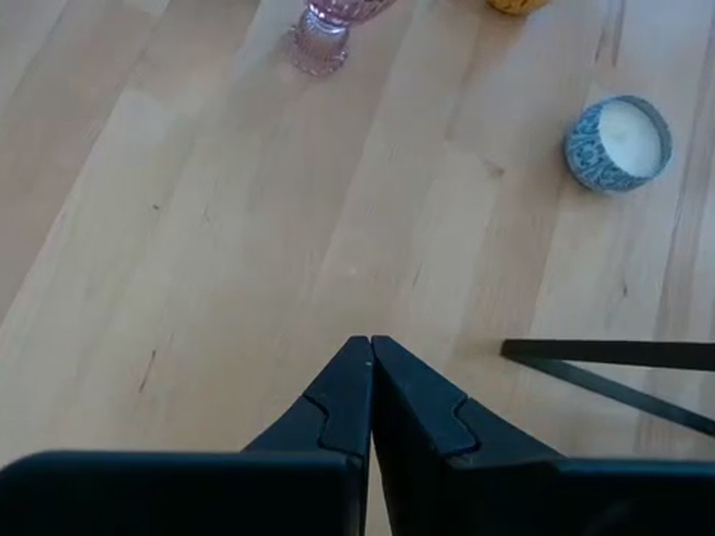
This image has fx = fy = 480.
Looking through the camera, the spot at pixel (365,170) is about 0.300 m away.
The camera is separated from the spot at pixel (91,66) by 0.258 m.
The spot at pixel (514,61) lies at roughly 0.350 m from the camera.
